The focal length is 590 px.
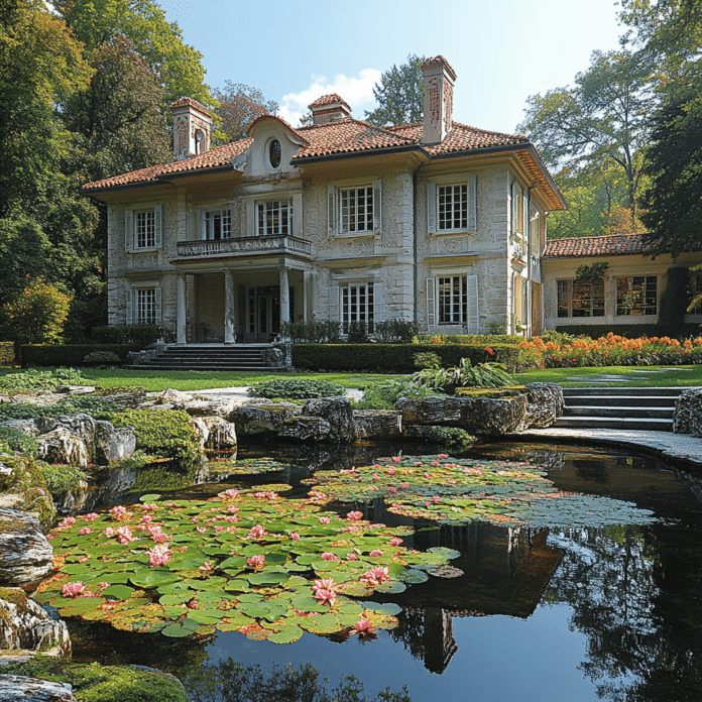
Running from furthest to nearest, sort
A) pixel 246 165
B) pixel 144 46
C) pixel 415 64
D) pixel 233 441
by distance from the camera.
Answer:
pixel 415 64, pixel 144 46, pixel 246 165, pixel 233 441

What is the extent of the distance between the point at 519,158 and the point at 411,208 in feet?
13.2

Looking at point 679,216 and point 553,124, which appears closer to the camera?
point 679,216

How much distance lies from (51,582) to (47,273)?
23.8 metres

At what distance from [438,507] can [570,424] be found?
5031mm

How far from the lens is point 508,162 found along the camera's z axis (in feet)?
64.8

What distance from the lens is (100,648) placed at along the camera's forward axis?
2.77 m

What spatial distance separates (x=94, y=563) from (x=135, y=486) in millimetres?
2429

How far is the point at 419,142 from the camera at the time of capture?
795 inches

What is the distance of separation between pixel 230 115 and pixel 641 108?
2567 cm

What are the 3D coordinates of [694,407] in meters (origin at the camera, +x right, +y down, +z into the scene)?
(4.64, 0.77, 8.01)

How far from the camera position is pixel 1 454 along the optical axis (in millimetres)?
4973

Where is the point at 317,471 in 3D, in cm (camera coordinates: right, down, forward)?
(-38, 136, 669)

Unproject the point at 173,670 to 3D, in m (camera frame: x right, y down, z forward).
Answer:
(-0.77, 1.39, 2.59)

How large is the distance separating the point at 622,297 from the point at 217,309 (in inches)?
694

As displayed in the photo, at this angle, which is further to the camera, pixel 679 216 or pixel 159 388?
pixel 679 216

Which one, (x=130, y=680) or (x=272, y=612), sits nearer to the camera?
(x=130, y=680)

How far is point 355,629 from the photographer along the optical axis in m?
2.95

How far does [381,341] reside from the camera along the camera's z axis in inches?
792

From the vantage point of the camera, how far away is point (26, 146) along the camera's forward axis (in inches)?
965

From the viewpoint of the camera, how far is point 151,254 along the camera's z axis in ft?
82.4

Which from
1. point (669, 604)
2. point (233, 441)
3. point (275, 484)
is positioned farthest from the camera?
point (233, 441)

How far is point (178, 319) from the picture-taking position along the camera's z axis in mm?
22578
